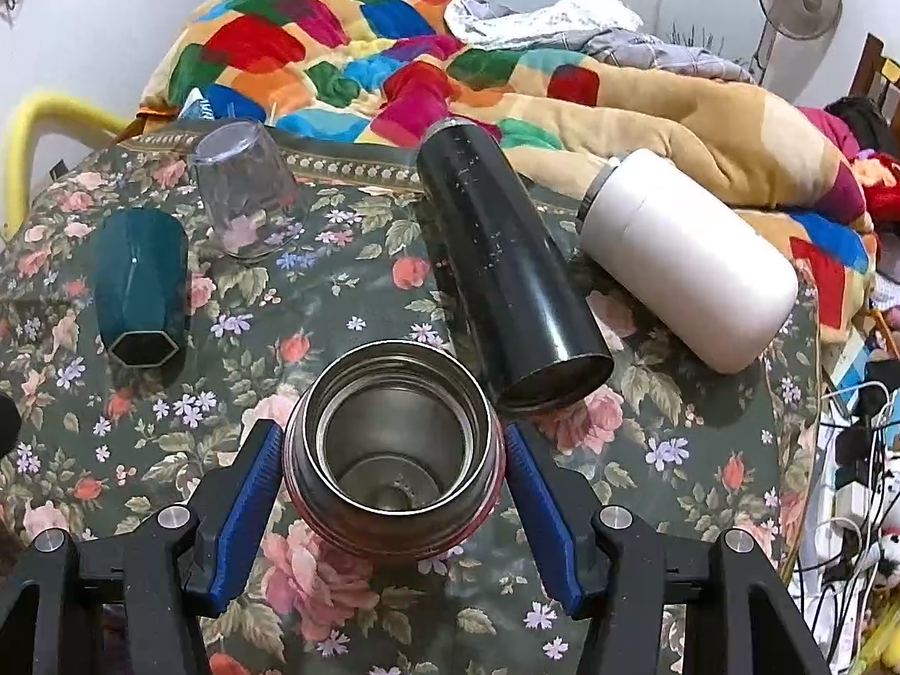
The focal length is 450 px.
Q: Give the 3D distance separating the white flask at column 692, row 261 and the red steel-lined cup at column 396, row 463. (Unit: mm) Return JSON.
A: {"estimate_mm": 190}
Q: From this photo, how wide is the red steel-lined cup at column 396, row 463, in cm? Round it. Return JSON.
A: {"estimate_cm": 5}
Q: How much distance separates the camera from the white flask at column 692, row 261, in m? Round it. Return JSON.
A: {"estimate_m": 0.19}
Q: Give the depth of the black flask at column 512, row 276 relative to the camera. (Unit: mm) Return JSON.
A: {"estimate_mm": 205}
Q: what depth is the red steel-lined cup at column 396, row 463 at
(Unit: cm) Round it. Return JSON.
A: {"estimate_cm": 12}
